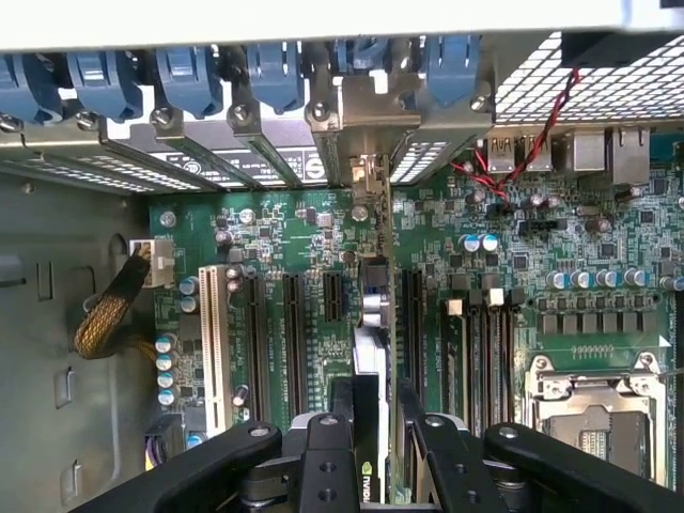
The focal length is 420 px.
### Work out how far point (439, 150) is from the camera's viewpoint. I need it in mm. Leave out the unit.
136

### distance camera point (2, 246)
I need it in mm. Leave out the unit.
135

### depth of the motherboard at (288, 230)
I need it in mm. Leave out the unit.
217

### How far is point (88, 137) from me, looking through this camera in mm? Leave out the unit.
108

